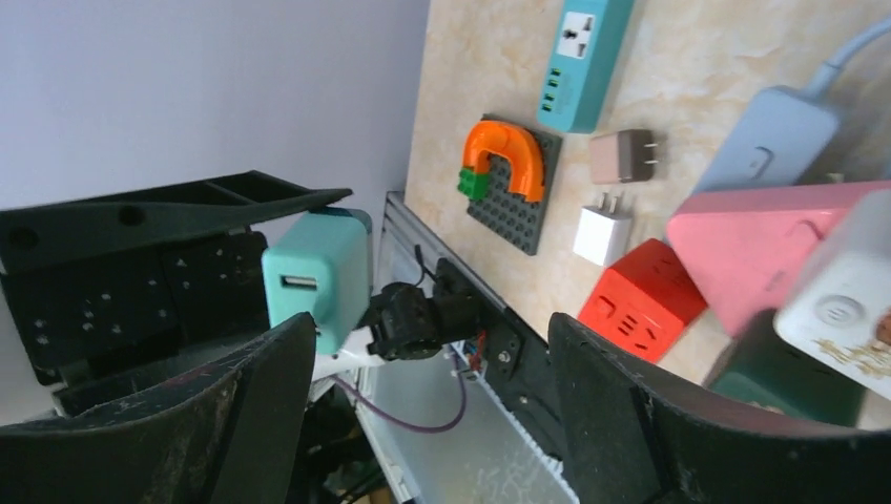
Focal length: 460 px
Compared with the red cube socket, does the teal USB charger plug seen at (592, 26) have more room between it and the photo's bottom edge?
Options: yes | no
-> yes
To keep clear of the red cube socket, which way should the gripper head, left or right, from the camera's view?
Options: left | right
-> left
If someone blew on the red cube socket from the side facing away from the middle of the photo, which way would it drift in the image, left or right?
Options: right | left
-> left
